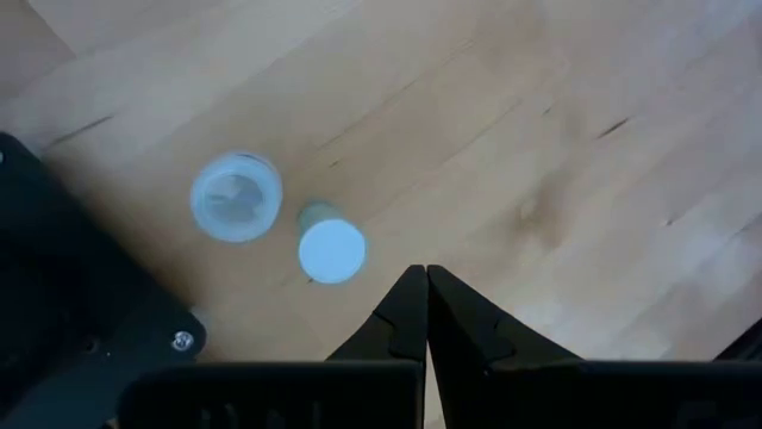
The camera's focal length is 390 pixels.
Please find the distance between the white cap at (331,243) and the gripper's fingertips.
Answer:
54 mm
